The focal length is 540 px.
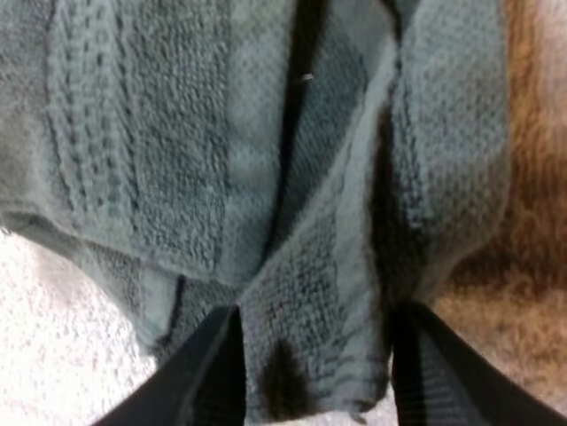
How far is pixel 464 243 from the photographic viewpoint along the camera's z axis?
0.12m

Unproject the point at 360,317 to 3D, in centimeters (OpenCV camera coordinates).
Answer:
(1.5, 2.0, 11.2)

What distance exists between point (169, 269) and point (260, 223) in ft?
0.13

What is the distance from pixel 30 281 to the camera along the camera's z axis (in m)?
0.26

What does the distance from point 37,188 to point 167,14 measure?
0.09 m

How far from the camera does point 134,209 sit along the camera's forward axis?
17.2 cm

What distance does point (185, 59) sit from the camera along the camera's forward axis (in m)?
0.15

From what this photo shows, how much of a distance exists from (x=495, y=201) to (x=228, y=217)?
0.261 feet

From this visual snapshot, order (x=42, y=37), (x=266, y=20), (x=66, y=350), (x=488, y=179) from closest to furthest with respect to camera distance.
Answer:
(x=488, y=179)
(x=266, y=20)
(x=42, y=37)
(x=66, y=350)

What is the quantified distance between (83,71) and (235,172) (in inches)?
2.08

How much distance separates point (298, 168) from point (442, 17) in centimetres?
5.6

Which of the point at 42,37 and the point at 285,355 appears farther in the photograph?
the point at 42,37

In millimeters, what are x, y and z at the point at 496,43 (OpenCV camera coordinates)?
(44, -38, 116)

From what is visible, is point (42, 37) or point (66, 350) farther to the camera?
point (66, 350)

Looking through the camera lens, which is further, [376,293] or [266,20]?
[266,20]

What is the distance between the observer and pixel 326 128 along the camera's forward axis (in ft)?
0.49

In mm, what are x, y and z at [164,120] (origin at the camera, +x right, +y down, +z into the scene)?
(-36, -29, 155)

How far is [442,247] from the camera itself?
0.377 ft

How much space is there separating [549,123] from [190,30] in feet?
0.30

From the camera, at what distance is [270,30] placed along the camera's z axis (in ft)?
0.44

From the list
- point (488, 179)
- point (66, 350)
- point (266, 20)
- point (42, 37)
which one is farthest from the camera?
point (66, 350)

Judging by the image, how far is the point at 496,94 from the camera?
11.1cm

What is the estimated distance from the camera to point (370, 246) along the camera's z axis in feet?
0.37
